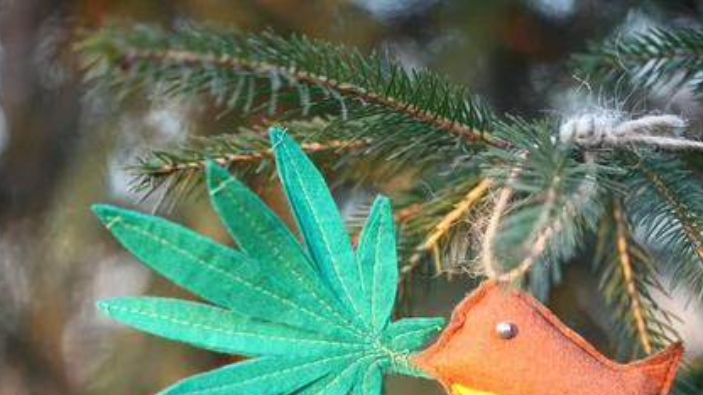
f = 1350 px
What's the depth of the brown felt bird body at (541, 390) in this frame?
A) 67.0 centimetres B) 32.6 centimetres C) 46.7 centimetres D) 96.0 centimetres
C
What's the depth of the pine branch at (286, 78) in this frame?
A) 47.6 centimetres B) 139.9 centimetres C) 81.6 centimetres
A
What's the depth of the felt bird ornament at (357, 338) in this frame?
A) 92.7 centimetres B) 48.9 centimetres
B
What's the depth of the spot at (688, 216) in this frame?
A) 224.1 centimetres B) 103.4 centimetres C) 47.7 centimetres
C
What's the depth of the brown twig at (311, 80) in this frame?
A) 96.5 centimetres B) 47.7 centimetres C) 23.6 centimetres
B
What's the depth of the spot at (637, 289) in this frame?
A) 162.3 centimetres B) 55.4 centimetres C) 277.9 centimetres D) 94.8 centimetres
B
